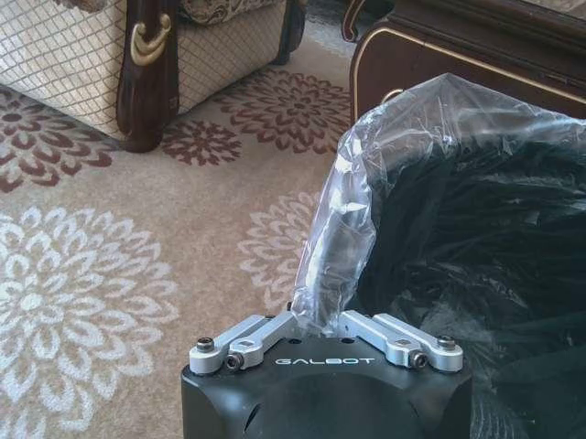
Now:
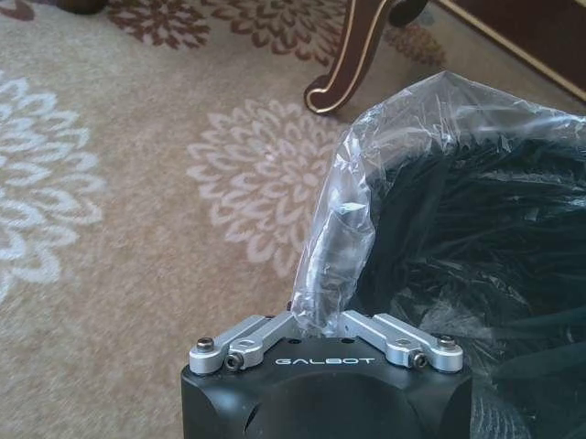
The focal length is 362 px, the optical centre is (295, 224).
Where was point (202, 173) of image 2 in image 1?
[253, 265]
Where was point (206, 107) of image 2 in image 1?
[247, 208]
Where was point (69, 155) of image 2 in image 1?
[147, 266]
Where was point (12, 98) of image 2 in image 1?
[103, 228]
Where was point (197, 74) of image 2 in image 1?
[236, 182]
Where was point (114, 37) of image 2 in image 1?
[170, 165]
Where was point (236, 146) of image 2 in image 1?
[277, 238]
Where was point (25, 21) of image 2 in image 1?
[105, 167]
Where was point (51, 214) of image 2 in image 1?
[141, 317]
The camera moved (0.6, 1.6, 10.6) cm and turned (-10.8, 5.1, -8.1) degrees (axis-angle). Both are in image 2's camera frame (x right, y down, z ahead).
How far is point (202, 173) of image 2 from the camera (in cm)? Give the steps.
Match in image 1: (253, 265)
Lens distortion: small
Corrected for the turn = (253, 265) rotated by (10.8, -5.1, 8.1) degrees = (219, 188)
Parallax in x = 219 - 202 = 17 px
Pixels from centre = 219 - 295 = -76 px
Depth = (focal length * move right - pixels from centre * move ahead) / parallax = (362 * 0.6 - (-76) * 10.6) / 17 = (217.2 - (-805.6)) / 17 = 1022.8 / 17 = 60.2 cm
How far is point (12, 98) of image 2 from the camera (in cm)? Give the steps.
Match in image 1: (103, 228)
Lens distortion: small
Corrected for the turn = (103, 228) rotated by (10.8, -5.1, 8.1) degrees = (61, 126)
Parallax in x = 61 - 12 = 49 px
Pixels from centre = 61 - 295 = -234 px
Depth = (focal length * move right - pixels from centre * move ahead) / parallax = (362 * 0.6 - (-234) * 10.6) / 49 = (217.2 - (-2480.4)) / 49 = 2697.6 / 49 = 55.1 cm
